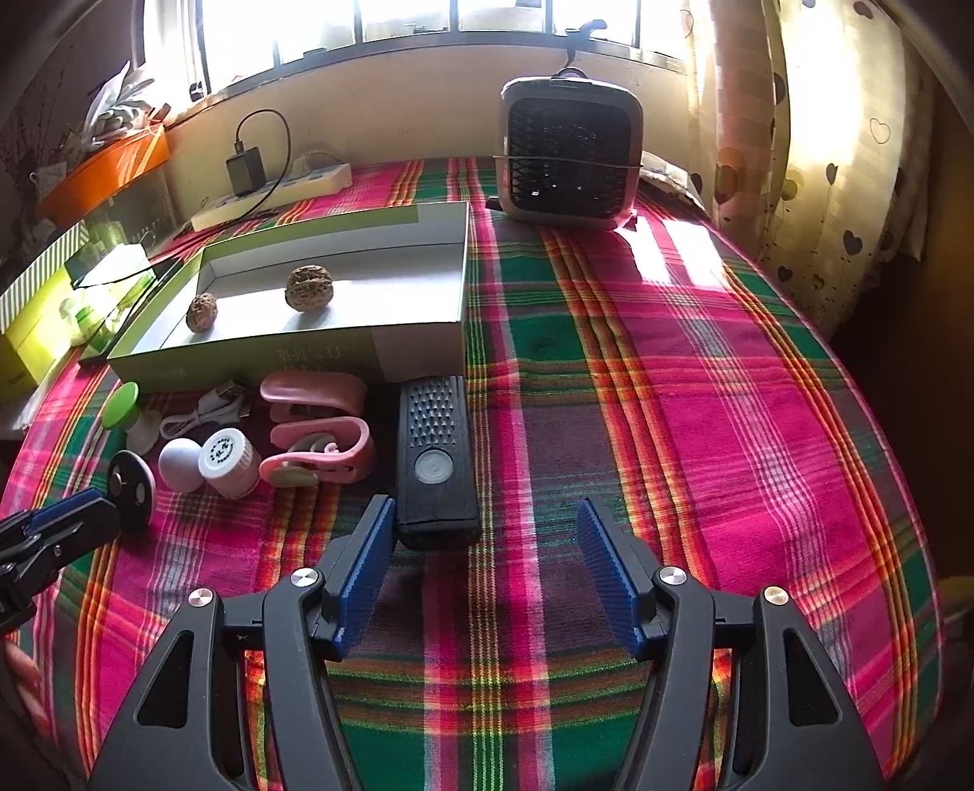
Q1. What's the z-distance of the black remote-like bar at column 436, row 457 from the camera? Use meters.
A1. 0.124

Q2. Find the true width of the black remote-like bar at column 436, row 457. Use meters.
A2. 0.025

